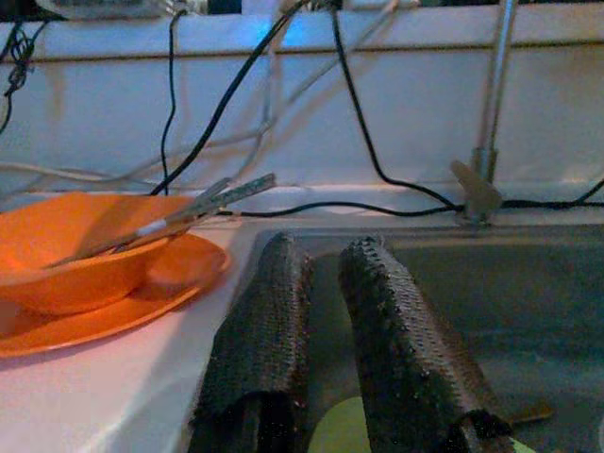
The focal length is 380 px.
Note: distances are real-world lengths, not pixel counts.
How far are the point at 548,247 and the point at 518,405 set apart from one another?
175mm

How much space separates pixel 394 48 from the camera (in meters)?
0.427

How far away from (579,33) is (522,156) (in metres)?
0.143

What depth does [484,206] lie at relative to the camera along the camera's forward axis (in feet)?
1.357

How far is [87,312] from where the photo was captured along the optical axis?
0.920 feet

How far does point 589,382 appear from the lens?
42.4 centimetres

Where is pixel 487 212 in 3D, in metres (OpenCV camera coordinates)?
(0.209, -0.010, 0.425)

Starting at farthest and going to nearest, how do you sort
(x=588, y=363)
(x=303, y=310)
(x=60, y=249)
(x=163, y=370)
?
(x=588, y=363), (x=60, y=249), (x=163, y=370), (x=303, y=310)

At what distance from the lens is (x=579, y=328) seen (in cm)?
43.4

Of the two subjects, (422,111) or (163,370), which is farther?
(422,111)

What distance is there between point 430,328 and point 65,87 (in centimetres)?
51.6

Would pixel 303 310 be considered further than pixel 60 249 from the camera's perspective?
No

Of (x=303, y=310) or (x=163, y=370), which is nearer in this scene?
(x=303, y=310)

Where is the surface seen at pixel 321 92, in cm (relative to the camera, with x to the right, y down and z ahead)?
(2.1, -15.0, 43.7)

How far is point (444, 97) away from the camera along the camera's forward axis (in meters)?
0.441

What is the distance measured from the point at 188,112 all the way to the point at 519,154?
41.7 cm

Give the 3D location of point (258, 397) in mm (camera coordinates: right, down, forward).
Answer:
(-7, 26, 56)

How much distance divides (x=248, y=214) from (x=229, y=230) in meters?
0.045

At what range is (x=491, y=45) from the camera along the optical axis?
0.420 m

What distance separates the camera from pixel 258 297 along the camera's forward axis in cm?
7.2

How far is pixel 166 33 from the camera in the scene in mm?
418

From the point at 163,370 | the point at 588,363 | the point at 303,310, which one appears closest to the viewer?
the point at 303,310

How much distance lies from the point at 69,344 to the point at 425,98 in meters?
0.420
